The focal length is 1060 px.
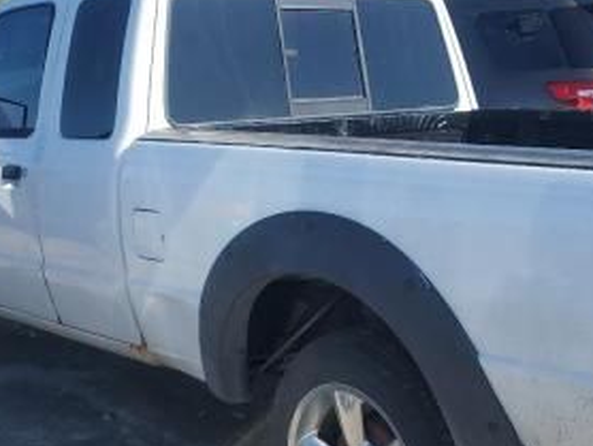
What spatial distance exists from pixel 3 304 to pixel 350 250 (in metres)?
2.52

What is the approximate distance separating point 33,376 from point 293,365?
284 cm

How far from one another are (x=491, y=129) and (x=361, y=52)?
0.74 m

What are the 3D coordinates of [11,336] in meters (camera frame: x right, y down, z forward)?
(-1.68, 0.68, 6.57)

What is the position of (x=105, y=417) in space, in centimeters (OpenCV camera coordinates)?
(-88, 90, 505)

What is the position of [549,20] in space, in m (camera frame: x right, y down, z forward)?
(1.91, -1.53, 7.92)

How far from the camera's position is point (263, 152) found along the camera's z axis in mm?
3302

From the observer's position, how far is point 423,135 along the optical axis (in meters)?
4.76

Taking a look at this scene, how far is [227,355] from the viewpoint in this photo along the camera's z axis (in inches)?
139

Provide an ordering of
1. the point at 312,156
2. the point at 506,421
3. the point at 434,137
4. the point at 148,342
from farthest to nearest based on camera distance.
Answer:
the point at 434,137
the point at 148,342
the point at 312,156
the point at 506,421

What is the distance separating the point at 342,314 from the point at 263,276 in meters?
0.30

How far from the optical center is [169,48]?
4.03m

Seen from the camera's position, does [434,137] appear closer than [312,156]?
No

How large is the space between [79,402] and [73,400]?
52 millimetres

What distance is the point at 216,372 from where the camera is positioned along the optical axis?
140 inches

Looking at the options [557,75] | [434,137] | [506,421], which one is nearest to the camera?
[506,421]

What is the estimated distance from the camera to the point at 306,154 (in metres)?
3.17

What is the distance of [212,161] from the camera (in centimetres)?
349

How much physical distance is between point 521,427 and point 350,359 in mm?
616

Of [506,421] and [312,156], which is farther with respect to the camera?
[312,156]

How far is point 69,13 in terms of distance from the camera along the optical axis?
14.4 feet

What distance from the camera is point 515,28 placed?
8.04 meters

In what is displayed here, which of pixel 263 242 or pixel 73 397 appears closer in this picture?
pixel 263 242
